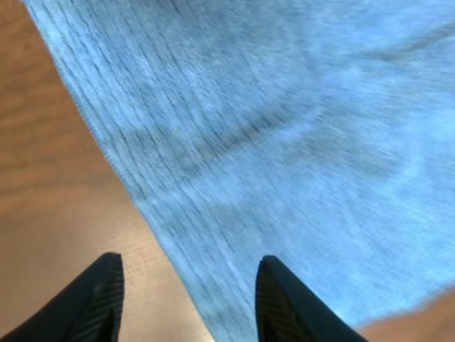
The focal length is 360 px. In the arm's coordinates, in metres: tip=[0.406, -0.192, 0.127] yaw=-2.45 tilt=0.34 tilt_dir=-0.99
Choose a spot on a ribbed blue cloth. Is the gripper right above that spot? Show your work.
Ribbed blue cloth: at (299, 80)
Where the gripper would land: (177, 174)
Error right in the image ≈ 0.077 m
Error up in the image ≈ 0.060 m
Image right, in the arm's axes = (cos(yaw), sin(yaw)) = (cos(-2.45), sin(-2.45)) = (-0.770, -0.638)
Image up, in the arm's axes = (-sin(yaw), cos(yaw)) = (0.638, -0.770)
Move = error right × image right + error up × image up = 0.077 × (-0.770, -0.638) + 0.060 × (0.638, -0.770) = (-0.021, -0.095) m
New position = tip + move = (0.406, -0.192) + (-0.021, -0.095) = (0.385, -0.287) m
Distance to move = √((-0.021)² + (-0.095)²) = 0.097 m
Lined up (within 0.02 m)? 0.097 ≥ 0.02, so no
